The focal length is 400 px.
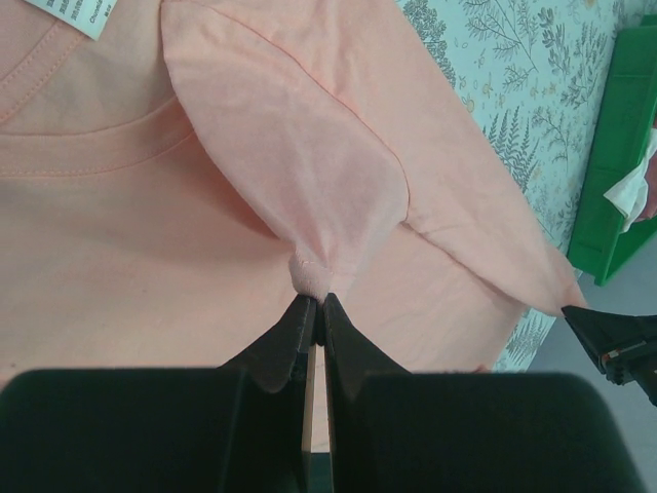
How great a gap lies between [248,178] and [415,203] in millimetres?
184

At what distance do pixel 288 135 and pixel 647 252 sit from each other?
79.9 centimetres

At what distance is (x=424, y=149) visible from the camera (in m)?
0.327

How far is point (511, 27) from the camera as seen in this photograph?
1.157 ft

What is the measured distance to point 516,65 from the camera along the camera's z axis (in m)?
0.378

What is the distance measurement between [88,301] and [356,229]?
150mm

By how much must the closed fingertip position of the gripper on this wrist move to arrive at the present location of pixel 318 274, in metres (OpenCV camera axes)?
(0.001, -0.009, 0.002)

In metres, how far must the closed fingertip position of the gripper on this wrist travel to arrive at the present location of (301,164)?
0.090

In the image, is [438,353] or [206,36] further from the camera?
[438,353]

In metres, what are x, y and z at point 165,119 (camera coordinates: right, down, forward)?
(-0.079, -0.067, 0.205)

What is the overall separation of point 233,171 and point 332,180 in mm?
53

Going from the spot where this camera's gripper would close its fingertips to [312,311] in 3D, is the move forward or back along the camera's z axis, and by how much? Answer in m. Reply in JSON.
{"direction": "back", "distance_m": 0.030}

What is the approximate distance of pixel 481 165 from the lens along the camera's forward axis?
37.8 cm

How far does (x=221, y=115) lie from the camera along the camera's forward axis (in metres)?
0.202

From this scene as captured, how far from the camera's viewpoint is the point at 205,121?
20.0cm

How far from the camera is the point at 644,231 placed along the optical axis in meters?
0.703

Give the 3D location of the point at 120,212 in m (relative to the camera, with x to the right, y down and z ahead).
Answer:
(-0.103, -0.020, 0.207)

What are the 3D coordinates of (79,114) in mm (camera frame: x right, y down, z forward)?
(-110, -62, 181)

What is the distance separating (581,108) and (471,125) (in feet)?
0.816

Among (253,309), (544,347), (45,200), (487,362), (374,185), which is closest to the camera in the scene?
(45,200)

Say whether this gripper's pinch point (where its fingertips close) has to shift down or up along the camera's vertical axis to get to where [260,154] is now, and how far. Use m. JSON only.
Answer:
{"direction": "up", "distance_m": 0.067}

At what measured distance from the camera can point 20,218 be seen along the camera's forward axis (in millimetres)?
181

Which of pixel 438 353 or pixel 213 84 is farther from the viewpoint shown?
pixel 438 353

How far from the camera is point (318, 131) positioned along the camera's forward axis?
22.1 centimetres

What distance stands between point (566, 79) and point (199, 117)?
1.428 ft

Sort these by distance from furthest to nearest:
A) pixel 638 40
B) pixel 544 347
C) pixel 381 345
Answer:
pixel 544 347 > pixel 638 40 > pixel 381 345

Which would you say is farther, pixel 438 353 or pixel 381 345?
pixel 438 353
